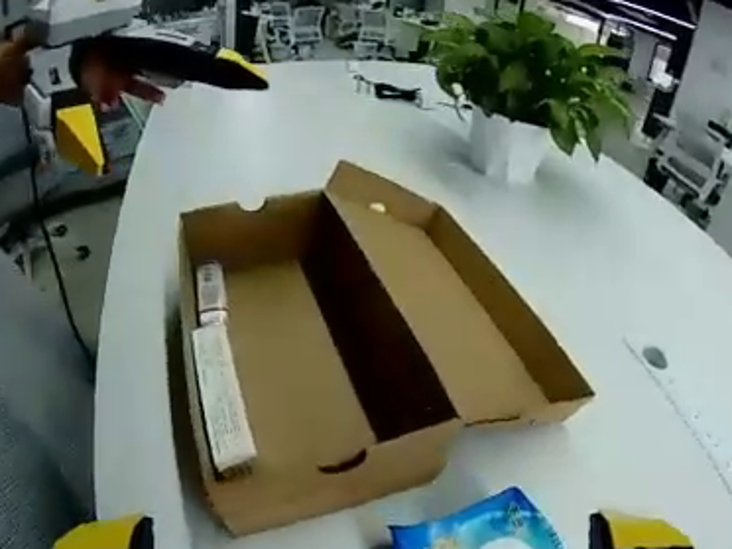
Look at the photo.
Operator: Who's farther from the camera here, the surface at (567, 359) or the surface at (652, 182)?
Robot: the surface at (652, 182)
Operator: From where this photo was taken, how far away is the surface at (46, 270)? A rough figure will do.
Robot: 1.6 m
Operator: Estimate the real-world distance between the surface at (46, 270) and the surface at (567, 359). A rough figure will do.
Robot: 2.1 m
Operator: Which is the far one, the surface at (317, 20) or the surface at (77, 359)?
Robot: the surface at (317, 20)
Operator: the depth at the surface at (250, 203)? A rough figure will do.
Robot: 0.6 m
